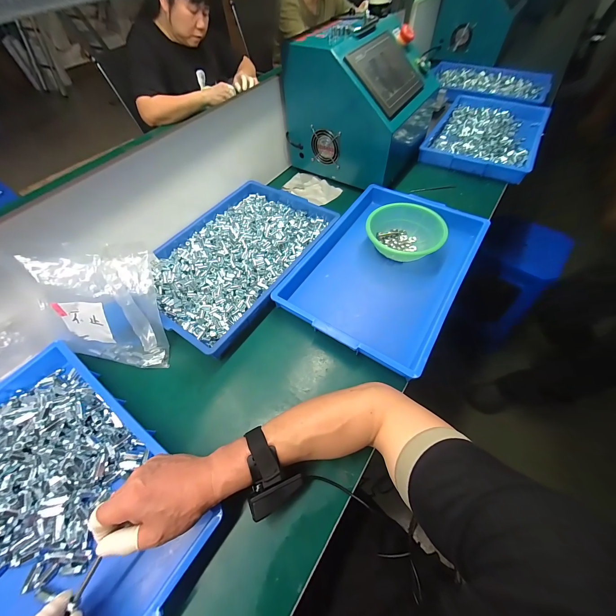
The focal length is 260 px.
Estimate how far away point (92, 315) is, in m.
0.364
